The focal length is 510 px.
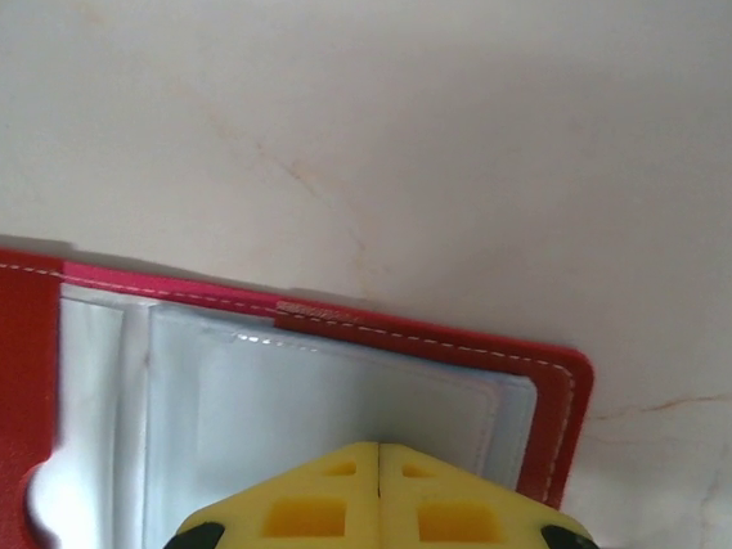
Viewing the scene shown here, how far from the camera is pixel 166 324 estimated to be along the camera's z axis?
3.81 inches

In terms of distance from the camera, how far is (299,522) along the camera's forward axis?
72 millimetres

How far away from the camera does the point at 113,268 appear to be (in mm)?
99

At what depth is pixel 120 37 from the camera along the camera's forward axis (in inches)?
3.54

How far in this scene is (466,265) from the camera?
0.090 meters

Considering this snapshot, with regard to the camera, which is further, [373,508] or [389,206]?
[389,206]

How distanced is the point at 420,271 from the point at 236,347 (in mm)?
37

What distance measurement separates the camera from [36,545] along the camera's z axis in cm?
11.1

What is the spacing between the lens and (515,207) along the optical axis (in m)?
0.087

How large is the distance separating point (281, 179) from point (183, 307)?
3.1 centimetres

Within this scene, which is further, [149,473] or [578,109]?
[149,473]

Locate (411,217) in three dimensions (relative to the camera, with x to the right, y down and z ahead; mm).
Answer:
(8, -10, 90)

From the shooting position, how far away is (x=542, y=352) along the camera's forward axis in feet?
0.296

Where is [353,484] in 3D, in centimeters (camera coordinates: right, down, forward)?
(-0.2, 3.1, 7.4)

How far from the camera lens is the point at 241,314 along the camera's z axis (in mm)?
96

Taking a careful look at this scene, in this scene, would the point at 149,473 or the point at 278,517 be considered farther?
the point at 149,473

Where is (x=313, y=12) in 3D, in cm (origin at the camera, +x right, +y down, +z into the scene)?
(-0.9, -4.4, 8.5)

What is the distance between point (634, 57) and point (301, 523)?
88 mm

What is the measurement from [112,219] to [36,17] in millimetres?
37

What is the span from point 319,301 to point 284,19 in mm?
49
